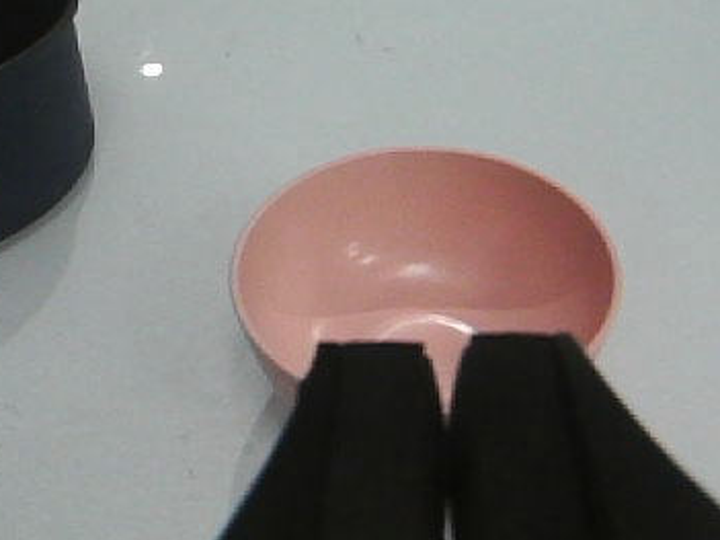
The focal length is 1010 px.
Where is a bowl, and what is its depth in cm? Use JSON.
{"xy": [417, 245], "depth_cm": 40.8}
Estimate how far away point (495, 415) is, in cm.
9.7
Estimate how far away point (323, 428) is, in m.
0.094
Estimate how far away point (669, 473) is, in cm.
8.5
